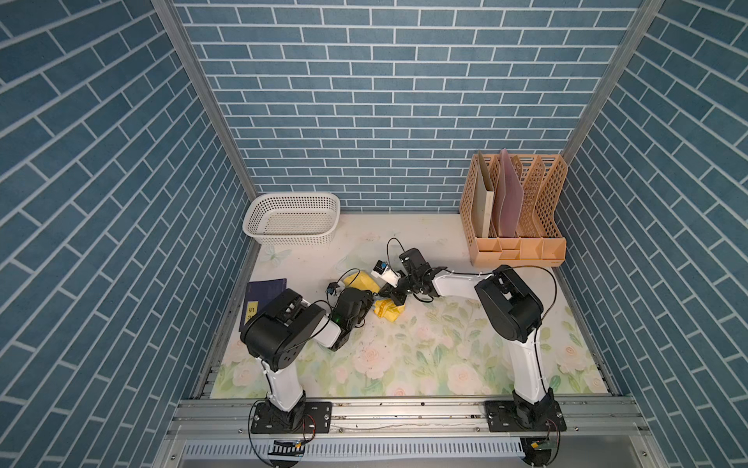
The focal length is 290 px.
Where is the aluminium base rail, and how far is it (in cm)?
(350, 417), 76.4 cm
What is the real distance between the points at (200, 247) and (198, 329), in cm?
24.2
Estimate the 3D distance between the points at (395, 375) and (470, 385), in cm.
21.5
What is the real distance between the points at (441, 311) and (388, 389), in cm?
29.0
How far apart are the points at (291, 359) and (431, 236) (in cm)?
78.7
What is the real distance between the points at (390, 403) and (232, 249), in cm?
75.2
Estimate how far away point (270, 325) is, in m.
0.504
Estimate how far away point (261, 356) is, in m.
0.491
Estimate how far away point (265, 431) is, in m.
0.729
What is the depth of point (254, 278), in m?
1.027
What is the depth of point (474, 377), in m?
0.820
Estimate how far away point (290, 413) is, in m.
0.632
